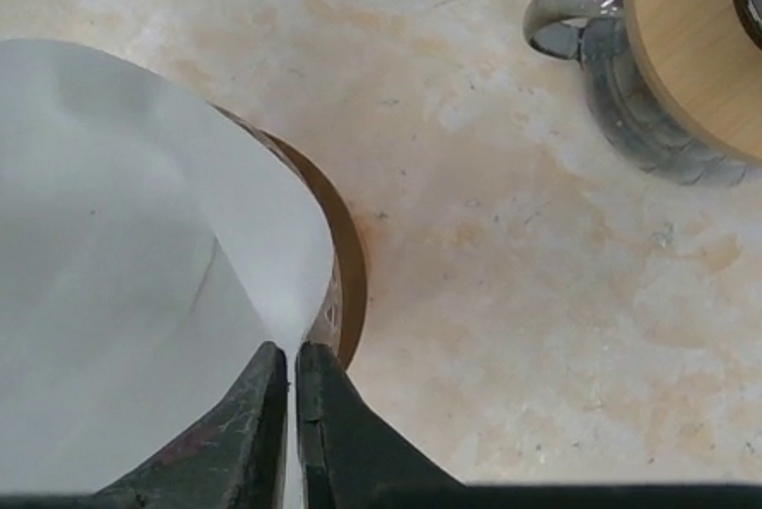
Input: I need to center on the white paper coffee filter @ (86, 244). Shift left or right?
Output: Left.
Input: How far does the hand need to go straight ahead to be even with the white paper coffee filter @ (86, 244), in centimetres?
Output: Approx. 1.9 centimetres.
